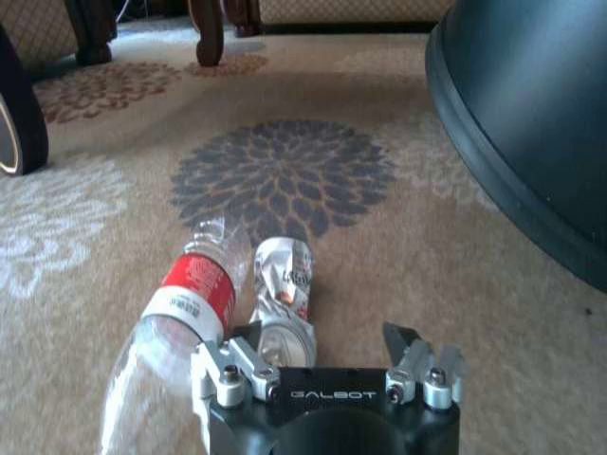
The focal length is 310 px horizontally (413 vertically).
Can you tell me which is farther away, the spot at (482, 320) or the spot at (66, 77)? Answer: spot at (66, 77)
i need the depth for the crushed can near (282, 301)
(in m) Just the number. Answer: 0.263
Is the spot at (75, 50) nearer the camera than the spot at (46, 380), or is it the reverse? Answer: spot at (46, 380)
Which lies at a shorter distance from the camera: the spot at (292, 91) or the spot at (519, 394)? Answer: spot at (519, 394)
